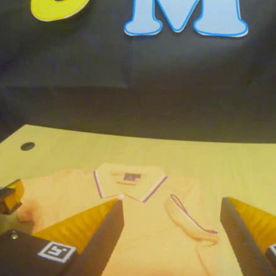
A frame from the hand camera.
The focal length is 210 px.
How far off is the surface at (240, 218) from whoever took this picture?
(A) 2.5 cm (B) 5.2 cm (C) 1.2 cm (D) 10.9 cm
D

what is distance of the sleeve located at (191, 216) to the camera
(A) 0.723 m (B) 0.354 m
B

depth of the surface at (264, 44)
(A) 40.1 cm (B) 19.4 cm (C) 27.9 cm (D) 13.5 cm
A

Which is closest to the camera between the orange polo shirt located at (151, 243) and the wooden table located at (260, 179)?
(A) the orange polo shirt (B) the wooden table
A

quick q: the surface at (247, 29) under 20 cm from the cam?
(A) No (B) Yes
A

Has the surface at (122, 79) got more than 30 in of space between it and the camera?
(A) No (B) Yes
A

